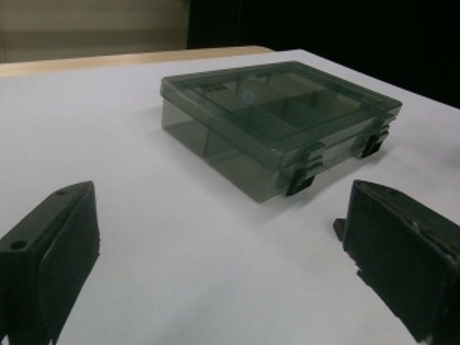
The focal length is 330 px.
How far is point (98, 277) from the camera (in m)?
0.169
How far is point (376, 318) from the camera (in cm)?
17.3
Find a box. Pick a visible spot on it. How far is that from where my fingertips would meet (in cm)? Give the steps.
Where the fingertips would meet: at (216, 201), depth ≈ 11.4 cm
Box: at (276, 121), depth ≈ 24.9 cm
Forward = object depth − fingertip depth = 24.9 − 11.4 = 13.5 cm
Right of the fingertips ≈ 5.7 cm
Down from the fingertips ≈ -5.2 cm
Straight-line distance = √(forward² + right² + down²) = √(13.5² + 5.7² + (-5.2)²) = 15.5 cm
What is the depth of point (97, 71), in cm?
39.0
